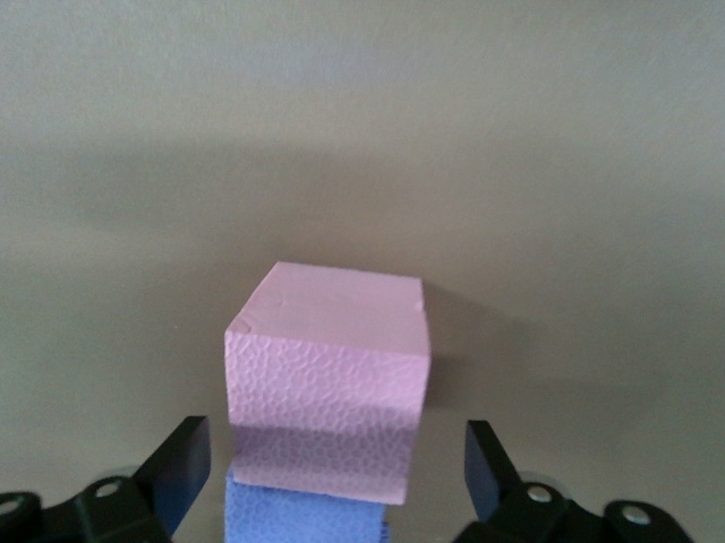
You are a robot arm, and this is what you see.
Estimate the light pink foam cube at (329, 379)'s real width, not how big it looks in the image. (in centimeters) 5.6cm
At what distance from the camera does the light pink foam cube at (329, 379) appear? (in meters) 0.123m
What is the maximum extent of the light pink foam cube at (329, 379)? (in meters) 0.079m
